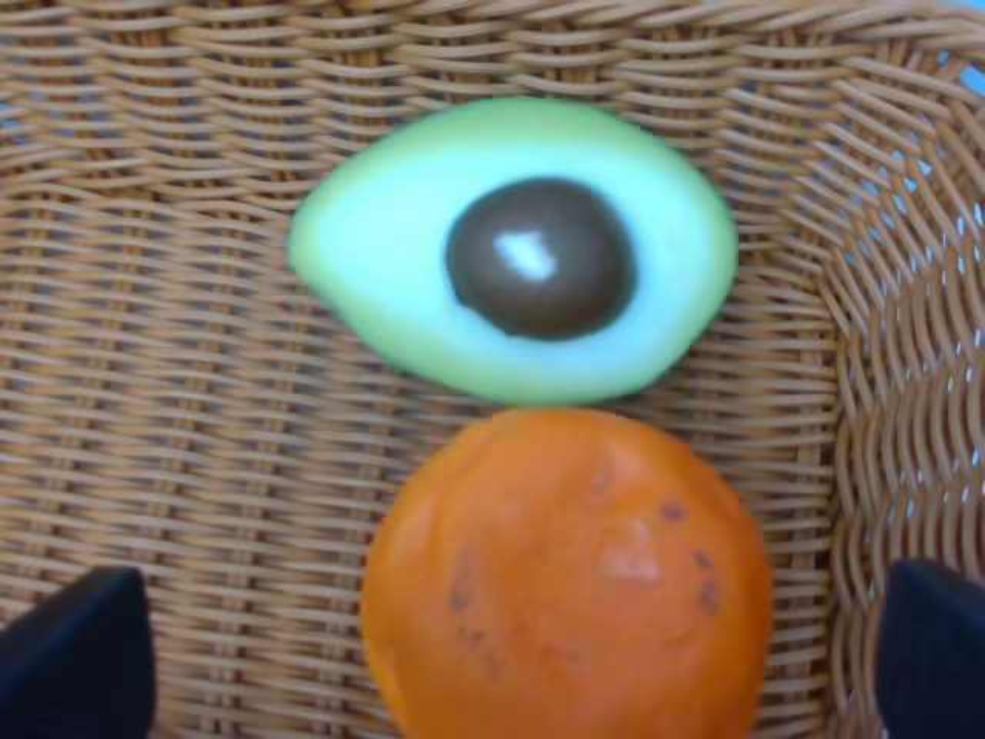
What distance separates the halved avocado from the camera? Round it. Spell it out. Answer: eighteen centimetres
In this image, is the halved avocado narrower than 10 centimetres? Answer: yes
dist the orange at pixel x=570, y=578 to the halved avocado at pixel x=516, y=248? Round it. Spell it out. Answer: six centimetres
